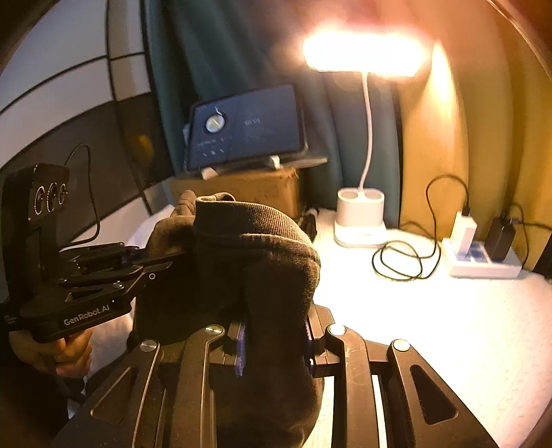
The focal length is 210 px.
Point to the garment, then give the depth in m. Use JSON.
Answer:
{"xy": [242, 248], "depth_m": 0.097}

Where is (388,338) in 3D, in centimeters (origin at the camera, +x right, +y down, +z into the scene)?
(15.0, 13.6, 22.5)

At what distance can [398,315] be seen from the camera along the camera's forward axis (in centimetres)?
24.6

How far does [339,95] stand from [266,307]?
332 millimetres

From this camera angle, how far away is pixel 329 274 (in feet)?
1.11

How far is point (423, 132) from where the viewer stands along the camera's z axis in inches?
9.12

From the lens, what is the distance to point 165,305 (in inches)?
4.95

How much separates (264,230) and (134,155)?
485 mm

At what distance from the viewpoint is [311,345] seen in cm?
7.7

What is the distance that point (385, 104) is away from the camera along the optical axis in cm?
23.9

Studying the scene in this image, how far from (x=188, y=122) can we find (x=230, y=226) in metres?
0.46

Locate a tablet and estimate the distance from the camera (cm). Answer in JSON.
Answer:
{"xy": [245, 128], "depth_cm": 36.6}

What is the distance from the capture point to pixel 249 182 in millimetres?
361

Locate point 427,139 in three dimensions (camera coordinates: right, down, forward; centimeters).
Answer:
(23.1, -14.5, 23.3)

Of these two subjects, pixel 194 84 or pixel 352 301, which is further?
pixel 194 84

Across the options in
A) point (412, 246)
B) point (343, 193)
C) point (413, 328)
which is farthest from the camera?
point (343, 193)

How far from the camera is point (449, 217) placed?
281 mm

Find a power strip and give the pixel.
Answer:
[483, 258]

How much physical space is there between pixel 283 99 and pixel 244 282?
0.36m

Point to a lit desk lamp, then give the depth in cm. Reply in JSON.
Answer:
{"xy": [361, 221], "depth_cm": 38.0}

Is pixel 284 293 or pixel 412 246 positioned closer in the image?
pixel 284 293
